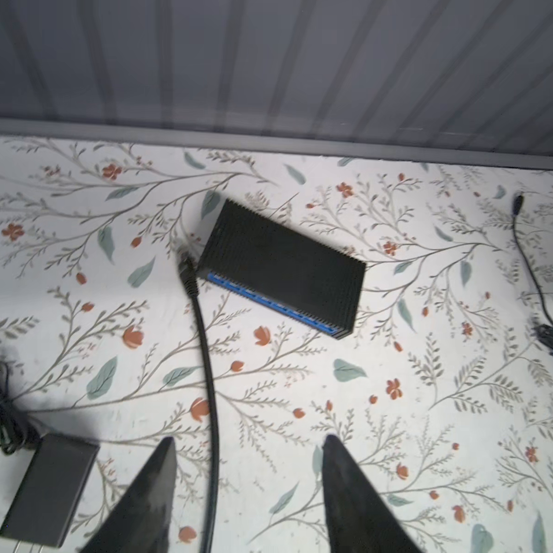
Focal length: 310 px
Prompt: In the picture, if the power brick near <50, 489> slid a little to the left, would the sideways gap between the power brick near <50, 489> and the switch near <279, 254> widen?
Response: yes

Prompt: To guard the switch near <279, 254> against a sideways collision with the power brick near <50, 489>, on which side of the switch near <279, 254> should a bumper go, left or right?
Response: left

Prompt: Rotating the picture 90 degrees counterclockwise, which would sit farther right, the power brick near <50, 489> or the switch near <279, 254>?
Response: the power brick

